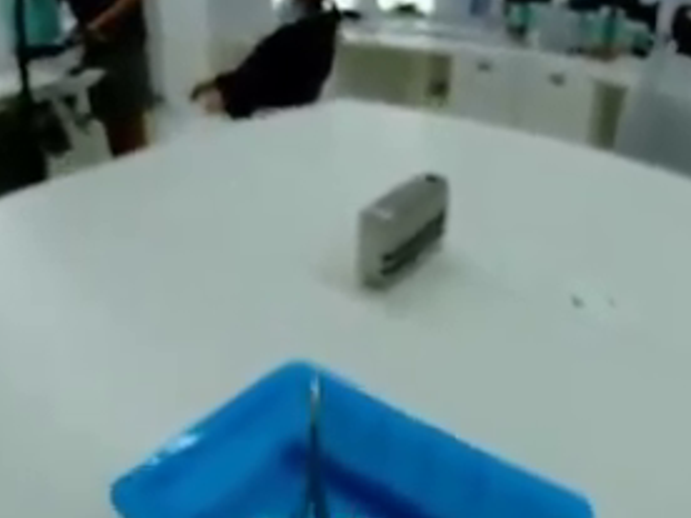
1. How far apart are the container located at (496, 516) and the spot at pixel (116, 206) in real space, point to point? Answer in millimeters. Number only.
541
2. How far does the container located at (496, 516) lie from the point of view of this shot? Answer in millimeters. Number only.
214
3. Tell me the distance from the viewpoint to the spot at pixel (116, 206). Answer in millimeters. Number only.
593
